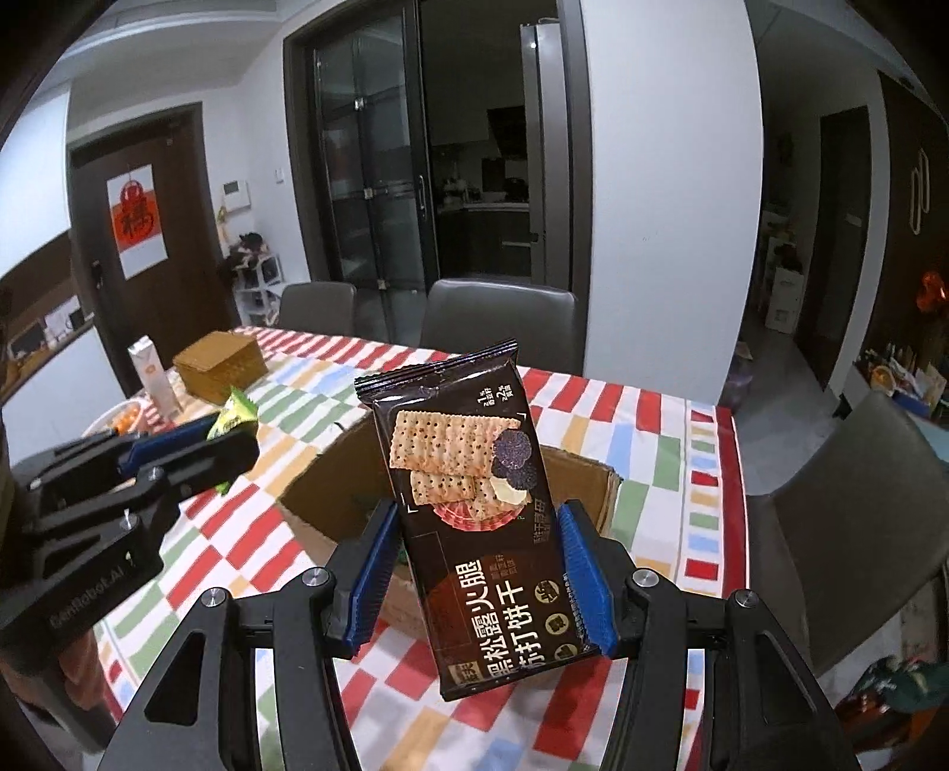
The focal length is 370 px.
- Interpolating halfway from the green packet at pixel column 238, row 413 toward the biscuit packet at pixel column 452, row 421, is the new point to the left or right of where you started?
= right
- If a zoomed-in crop is centered on the biscuit packet at pixel column 452, row 421 and I want it on the green packet at pixel column 238, row 413 instead, which way do I slide the crop, right or left?
= left
